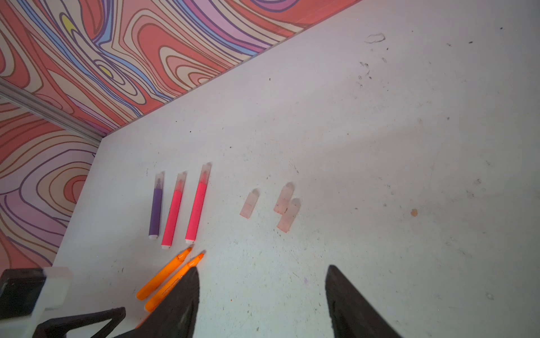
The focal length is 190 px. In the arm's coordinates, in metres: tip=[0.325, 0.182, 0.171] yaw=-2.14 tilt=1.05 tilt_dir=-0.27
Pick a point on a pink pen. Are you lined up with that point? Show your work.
Pink pen: pixel (180, 180)
Where the gripper would land if lowered straight down: (319, 278)
Offset right in the picture: about -0.248 m
Offset up in the picture: about 0.167 m
Picture right, in the arm's axes = (cos(yaw), sin(yaw)) = (cos(-2.14), sin(-2.14)) = (-0.539, -0.842)
Picture up, in the arm's axes = (-sin(yaw), cos(yaw)) = (0.842, -0.539)
Move = offset right * picture right + offset up * picture up = -0.248 * (-0.539, -0.842) + 0.167 * (0.842, -0.539) = (0.274, 0.119) m
Target = tip + move = (0.325, 0.182) + (0.274, 0.119) = (0.599, 0.301) m
Distance to move = sqrt(0.274^2 + 0.119^2) = 0.299 m
Lined up (within 0.02 m)? 0.299 >= 0.02, so no
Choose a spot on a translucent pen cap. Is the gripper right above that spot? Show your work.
Translucent pen cap: pixel (158, 186)
Where the gripper would land if lowered straight down: (319, 278)
Offset right in the picture: about -0.312 m
Offset up in the picture: about 0.166 m
Picture right, in the arm's axes = (cos(yaw), sin(yaw)) = (cos(-2.14), sin(-2.14)) = (-0.539, -0.842)
Picture up, in the arm's axes = (-sin(yaw), cos(yaw)) = (0.842, -0.539)
Move = offset right * picture right + offset up * picture up = -0.312 * (-0.539, -0.842) + 0.166 * (0.842, -0.539) = (0.308, 0.173) m
Target = tip + move = (0.325, 0.182) + (0.308, 0.173) = (0.633, 0.355) m
Distance to move = sqrt(0.308^2 + 0.173^2) = 0.353 m
Lined up (within 0.02 m)? 0.353 >= 0.02, so no
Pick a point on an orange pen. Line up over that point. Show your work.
Orange pen: pixel (175, 263)
Where the gripper would land if lowered straight down: (319, 278)
Offset right in the picture: about -0.222 m
Offset up in the picture: about 0.022 m
Picture right, in the arm's axes = (cos(yaw), sin(yaw)) = (cos(-2.14), sin(-2.14)) = (-0.539, -0.842)
Picture up, in the arm's axes = (-sin(yaw), cos(yaw)) = (0.842, -0.539)
Move = offset right * picture right + offset up * picture up = -0.222 * (-0.539, -0.842) + 0.022 * (0.842, -0.539) = (0.138, 0.175) m
Target = tip + move = (0.325, 0.182) + (0.138, 0.175) = (0.463, 0.357) m
Distance to move = sqrt(0.138^2 + 0.175^2) = 0.223 m
Lined up already (within 0.02 m)? 0.223 >= 0.02, so no
